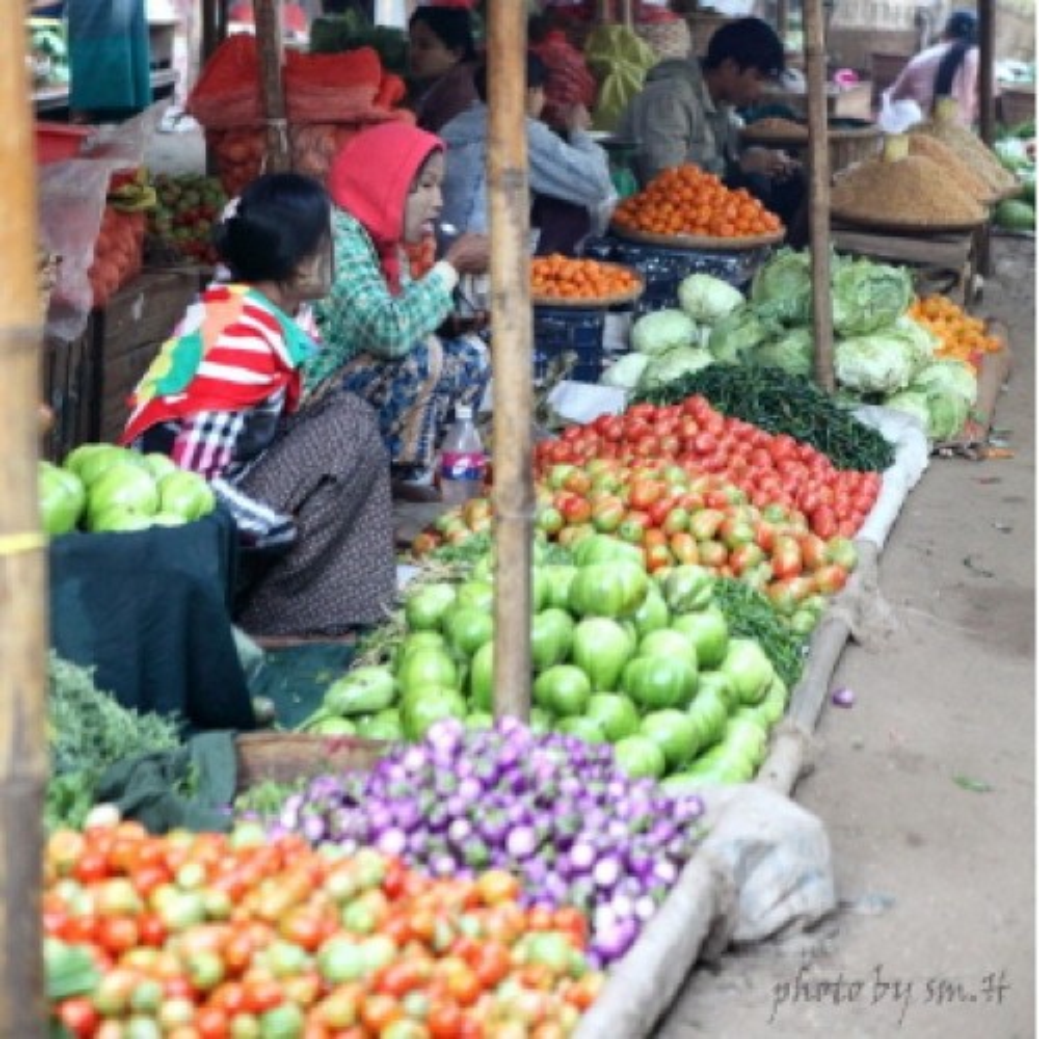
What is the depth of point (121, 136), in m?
5.852
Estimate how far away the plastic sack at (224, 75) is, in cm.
688.3
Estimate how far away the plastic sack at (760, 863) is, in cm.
347.1
